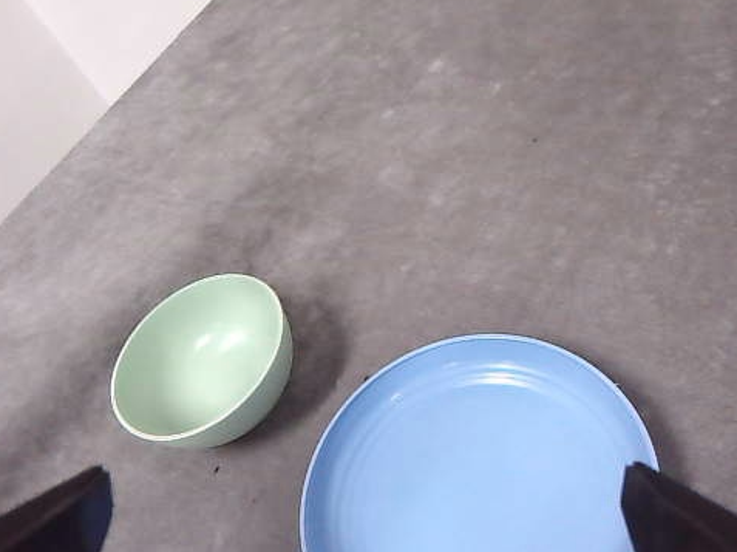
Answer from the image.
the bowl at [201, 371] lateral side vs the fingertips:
left
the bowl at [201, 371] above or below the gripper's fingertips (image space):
above
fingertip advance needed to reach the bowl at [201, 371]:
391 mm
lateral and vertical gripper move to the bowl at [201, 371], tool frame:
left by 129 mm and down by 164 mm
